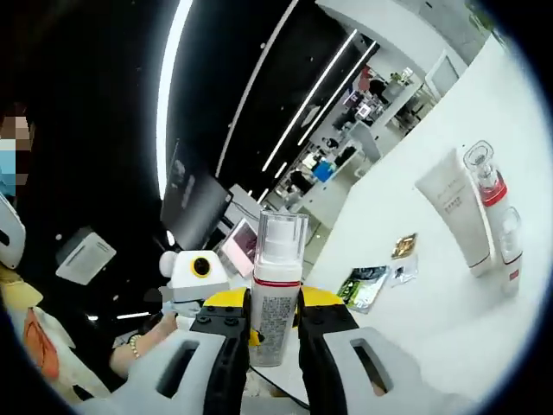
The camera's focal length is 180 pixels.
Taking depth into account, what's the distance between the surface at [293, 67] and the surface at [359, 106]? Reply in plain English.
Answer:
In the real scene, the surface at [293, 67] and the surface at [359, 106] are separated by 2.23 m, point to point.
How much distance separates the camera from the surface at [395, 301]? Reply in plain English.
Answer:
Along the camera's viewing axis, the surface at [395, 301] is 0.25 m out.
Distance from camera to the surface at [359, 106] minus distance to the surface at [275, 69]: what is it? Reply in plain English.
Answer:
Seen from the camera, the surface at [359, 106] lies further off than the surface at [275, 69] by about 1.33 m.
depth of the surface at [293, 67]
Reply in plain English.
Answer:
From where the picture was taken, the surface at [293, 67] is about 2.96 m away.
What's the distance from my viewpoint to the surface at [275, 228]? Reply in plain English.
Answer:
Looking through the camera, the surface at [275, 228] is about 0.10 m away.
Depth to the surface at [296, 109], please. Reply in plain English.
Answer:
In camera coordinates, the surface at [296, 109] has a depth of 4.55 m.
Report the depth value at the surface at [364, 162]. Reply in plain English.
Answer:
From the viewpoint of this photo, the surface at [364, 162] is 2.25 m away.
